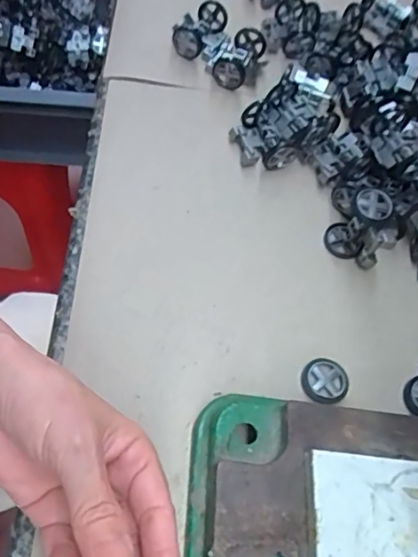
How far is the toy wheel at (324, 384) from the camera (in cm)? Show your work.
Edge pixels: (300, 381), (349, 381)
Physical size ≈ 3.0 cm
Apparent size = 349 - 300 = 49 px
Focal length ≈ 520 px
Distance from the camera = focal length × physical size / apparent size = 520 × 3.0 / 49 = 31.8 cm
